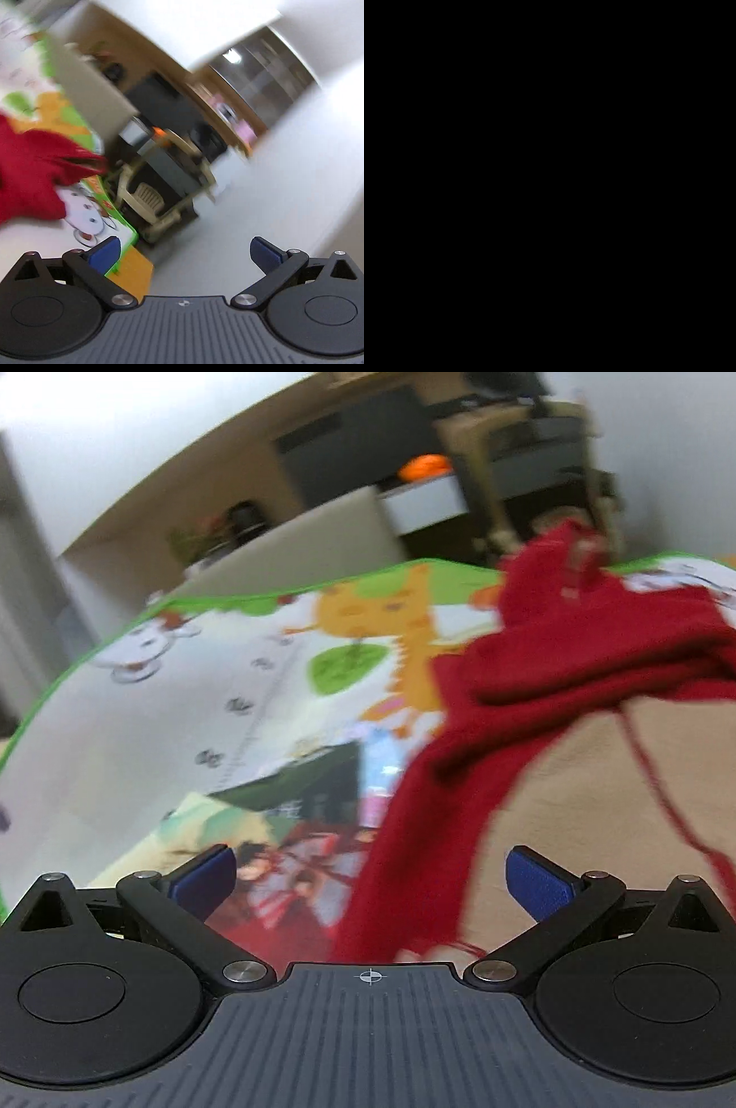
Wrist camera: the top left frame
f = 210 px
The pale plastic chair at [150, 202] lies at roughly 51.3 in from the camera.
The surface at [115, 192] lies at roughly 48.7 in from the camera.
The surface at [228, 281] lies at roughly 30.3 in from the camera.
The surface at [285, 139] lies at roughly 58.6 in from the camera.
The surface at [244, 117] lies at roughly 82.7 in from the camera.
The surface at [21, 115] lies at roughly 22.8 in from the camera.
